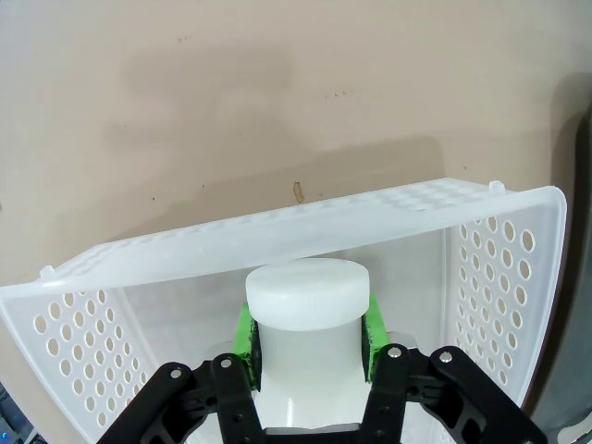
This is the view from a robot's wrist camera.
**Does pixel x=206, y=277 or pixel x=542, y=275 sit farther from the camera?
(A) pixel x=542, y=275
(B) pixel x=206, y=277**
(B) pixel x=206, y=277

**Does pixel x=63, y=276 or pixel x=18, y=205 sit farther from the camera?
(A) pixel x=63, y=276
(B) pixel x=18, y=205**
(B) pixel x=18, y=205

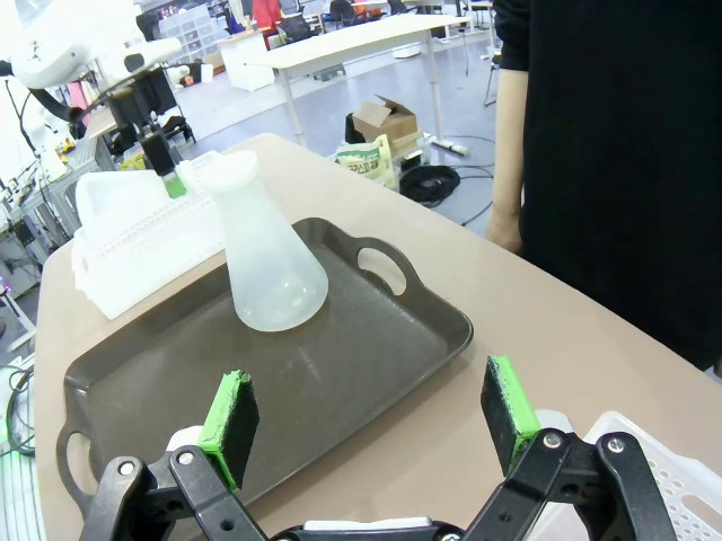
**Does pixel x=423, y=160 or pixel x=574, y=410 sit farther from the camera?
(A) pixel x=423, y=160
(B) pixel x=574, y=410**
(A) pixel x=423, y=160

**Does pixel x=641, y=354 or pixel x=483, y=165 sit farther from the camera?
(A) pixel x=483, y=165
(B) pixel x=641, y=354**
(A) pixel x=483, y=165

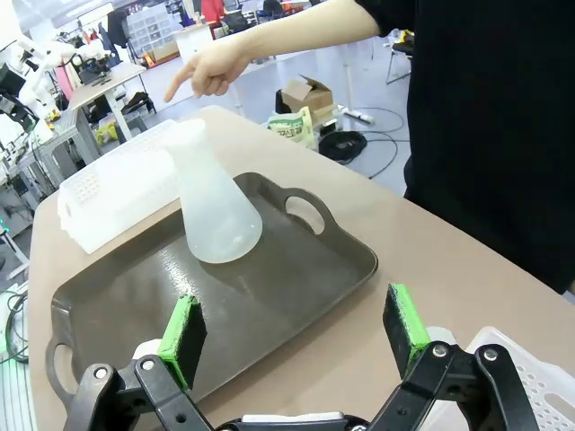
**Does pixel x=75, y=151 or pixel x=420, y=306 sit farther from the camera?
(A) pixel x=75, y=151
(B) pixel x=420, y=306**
(A) pixel x=75, y=151

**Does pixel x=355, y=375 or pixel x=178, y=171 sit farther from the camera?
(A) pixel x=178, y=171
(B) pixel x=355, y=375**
(A) pixel x=178, y=171

